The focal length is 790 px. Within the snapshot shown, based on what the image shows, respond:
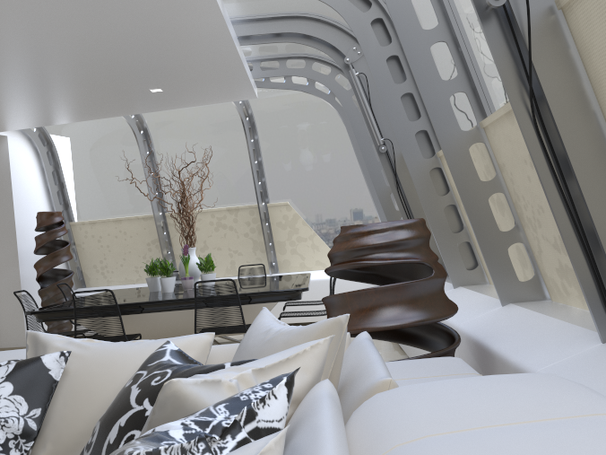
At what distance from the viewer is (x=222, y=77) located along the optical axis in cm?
822

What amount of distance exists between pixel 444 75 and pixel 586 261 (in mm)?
2493

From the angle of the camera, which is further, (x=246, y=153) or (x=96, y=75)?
(x=246, y=153)

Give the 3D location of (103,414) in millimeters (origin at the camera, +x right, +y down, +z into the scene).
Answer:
(-533, 499, 2126)

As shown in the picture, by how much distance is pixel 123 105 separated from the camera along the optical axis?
366 inches

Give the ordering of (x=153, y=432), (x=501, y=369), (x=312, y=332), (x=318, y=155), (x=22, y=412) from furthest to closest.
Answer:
(x=318, y=155)
(x=501, y=369)
(x=22, y=412)
(x=312, y=332)
(x=153, y=432)

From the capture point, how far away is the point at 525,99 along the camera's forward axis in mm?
2825

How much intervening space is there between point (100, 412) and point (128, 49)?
5023 mm

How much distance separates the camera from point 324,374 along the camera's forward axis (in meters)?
2.06

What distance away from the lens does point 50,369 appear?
2337 mm

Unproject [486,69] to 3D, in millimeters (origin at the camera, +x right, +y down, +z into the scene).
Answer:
(945, -812, 4096)

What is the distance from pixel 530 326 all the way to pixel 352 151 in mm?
7278

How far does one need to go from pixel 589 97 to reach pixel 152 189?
9.13 metres

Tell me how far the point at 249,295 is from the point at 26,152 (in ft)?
18.8

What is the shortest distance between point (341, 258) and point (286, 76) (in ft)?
21.5

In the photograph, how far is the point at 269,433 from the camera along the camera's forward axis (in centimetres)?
138

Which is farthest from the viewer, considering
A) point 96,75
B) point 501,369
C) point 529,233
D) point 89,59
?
point 96,75

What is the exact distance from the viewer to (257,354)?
7.21 feet

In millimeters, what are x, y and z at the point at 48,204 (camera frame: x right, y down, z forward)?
(-3675, -335, 11616)

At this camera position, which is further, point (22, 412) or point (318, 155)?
point (318, 155)

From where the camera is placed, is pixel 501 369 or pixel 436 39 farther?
pixel 436 39

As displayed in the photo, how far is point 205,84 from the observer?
8.51 metres

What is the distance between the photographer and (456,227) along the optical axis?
5970 mm
